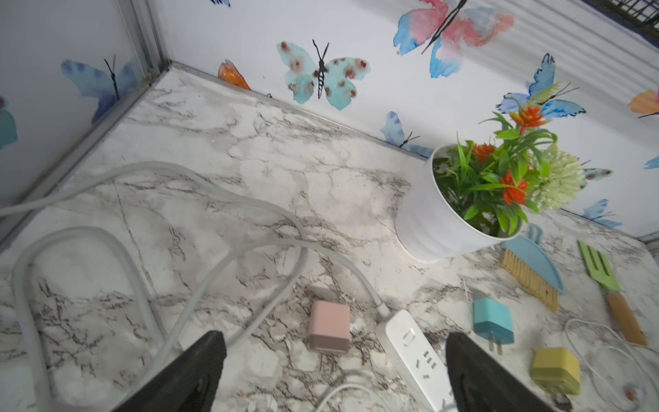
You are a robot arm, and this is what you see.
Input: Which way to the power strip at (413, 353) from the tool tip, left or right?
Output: right
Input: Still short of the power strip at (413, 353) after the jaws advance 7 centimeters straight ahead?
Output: yes
